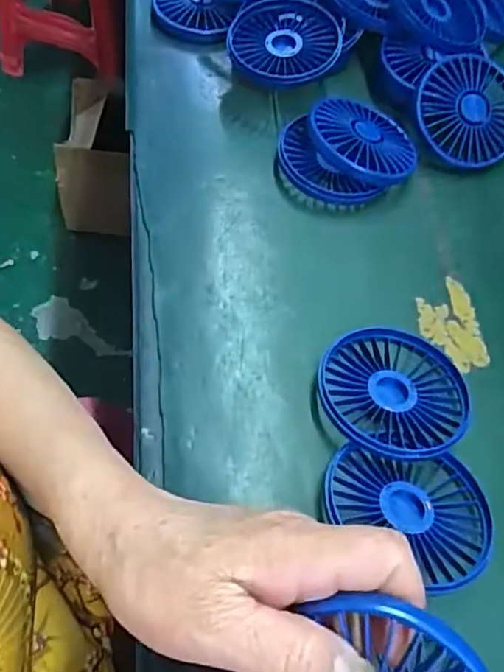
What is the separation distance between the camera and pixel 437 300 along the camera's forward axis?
406 mm

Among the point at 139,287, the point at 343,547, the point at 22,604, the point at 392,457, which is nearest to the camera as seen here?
the point at 343,547

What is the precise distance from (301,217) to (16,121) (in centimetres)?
115.0

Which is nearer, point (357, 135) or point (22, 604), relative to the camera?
point (22, 604)

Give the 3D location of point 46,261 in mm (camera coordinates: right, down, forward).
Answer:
(-440, -158, 1204)

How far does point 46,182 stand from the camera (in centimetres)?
127.3

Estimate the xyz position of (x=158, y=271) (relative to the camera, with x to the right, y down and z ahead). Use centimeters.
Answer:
(-6.4, -4.4, 38.9)

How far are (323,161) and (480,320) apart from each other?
0.160m

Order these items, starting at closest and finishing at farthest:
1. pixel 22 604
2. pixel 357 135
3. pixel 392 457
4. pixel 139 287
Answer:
pixel 22 604, pixel 392 457, pixel 139 287, pixel 357 135

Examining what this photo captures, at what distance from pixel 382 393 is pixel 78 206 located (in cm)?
97.5

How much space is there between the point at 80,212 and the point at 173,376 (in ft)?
3.066

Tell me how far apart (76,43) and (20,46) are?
0.135 meters

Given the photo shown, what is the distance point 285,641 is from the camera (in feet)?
0.617

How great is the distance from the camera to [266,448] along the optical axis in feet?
1.126

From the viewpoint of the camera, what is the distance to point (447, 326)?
1.307 ft

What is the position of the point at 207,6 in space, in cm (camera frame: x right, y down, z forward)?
(-4.0, -29.5, 50.8)

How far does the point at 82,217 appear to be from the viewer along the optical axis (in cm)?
119.9

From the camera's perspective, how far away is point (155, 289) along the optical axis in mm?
384

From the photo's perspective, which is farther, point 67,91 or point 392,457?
point 67,91

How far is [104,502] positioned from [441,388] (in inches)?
8.76

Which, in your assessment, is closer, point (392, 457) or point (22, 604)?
point (22, 604)

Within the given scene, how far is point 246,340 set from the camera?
37.3cm

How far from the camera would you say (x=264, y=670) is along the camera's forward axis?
0.613 feet
